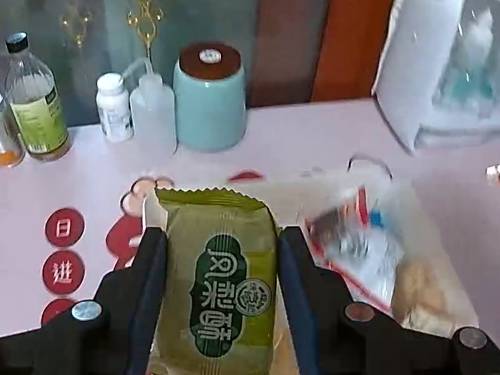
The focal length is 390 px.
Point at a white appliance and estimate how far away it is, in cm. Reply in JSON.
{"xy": [464, 68], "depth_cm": 49.0}
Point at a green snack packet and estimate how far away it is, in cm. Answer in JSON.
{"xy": [223, 288], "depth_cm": 10.5}
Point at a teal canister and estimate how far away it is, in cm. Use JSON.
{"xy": [210, 103], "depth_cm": 51.9}
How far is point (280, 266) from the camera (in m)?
0.110
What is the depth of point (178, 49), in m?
0.597
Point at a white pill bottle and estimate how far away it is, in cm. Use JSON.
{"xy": [114, 107], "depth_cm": 53.8}
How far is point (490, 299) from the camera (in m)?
0.388
